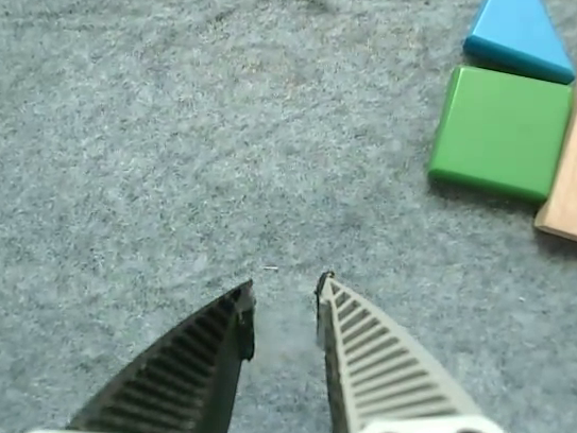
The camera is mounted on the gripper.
### Give me the range from the camera to the carpet @ (99, 131). [mm] Number only.
175

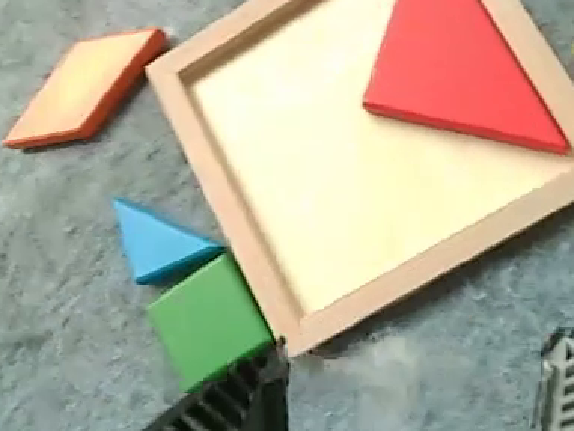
### Give me the range from the camera to the wooden tray @ (222, 205). [mm] Number only.
236

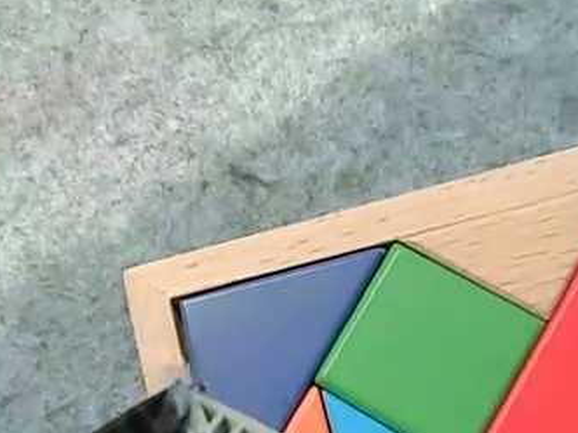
### Give me the range from the camera to the green square @ (432, 352). [mm] Number only.
164

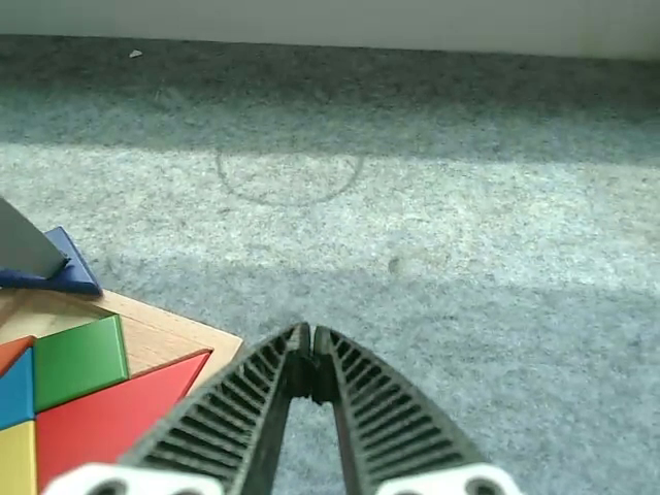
### Give me the range from the camera to the tray @ (164, 326). [mm] Number only.
206

